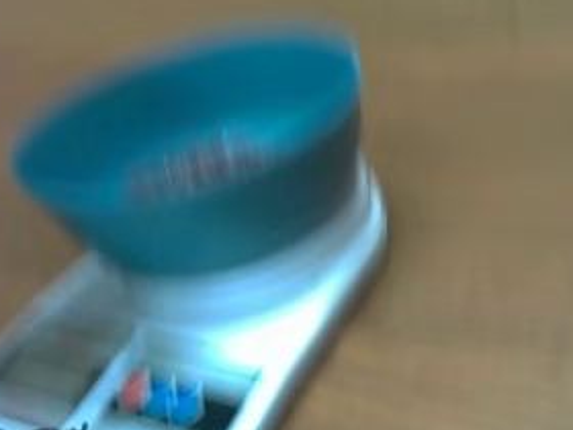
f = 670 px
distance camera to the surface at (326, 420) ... 0.285 meters
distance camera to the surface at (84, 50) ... 0.845 meters
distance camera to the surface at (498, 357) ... 0.287 meters
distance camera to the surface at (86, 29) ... 0.853 meters
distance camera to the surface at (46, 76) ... 0.789 meters
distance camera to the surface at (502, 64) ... 0.550 meters
